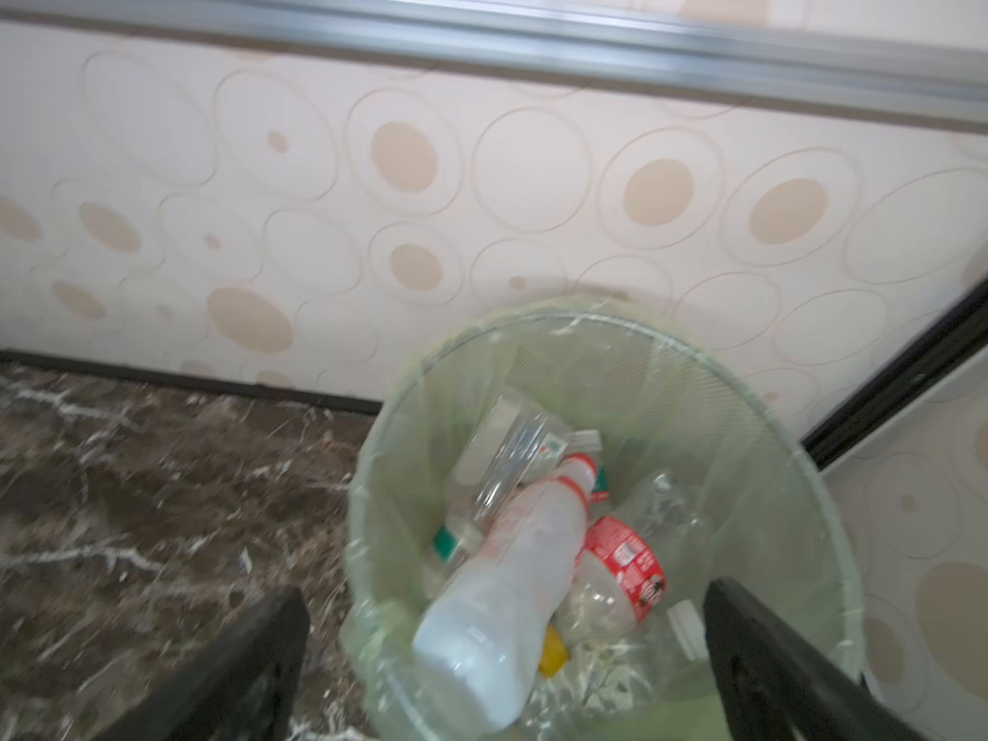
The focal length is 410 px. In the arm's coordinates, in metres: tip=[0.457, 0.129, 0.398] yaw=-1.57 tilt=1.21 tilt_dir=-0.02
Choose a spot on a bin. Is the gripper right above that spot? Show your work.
Bin: at (611, 368)
Where the gripper would land: (486, 672)
Offset right in the image ≈ 0.094 m
Offset up in the image ≈ 0.190 m
Image right, in the arm's axes = (cos(yaw), sin(yaw)) = (cos(-1.57), sin(-1.57)) = (0.001, -1.000)
Image up, in the arm's axes = (-sin(yaw), cos(yaw)) = (1.000, 0.001)
Move = offset right × image right + offset up × image up = 0.094 × (0.001, -1.000) + 0.190 × (1.000, 0.001) = (0.190, -0.094) m
New position = tip + move = (0.457, 0.129) + (0.190, -0.094) = (0.647, 0.035) m
Distance to move = √(0.190² + (-0.094)²) = 0.212 m
Lined up (within 0.02 m)? 0.212 ≥ 0.02, so no
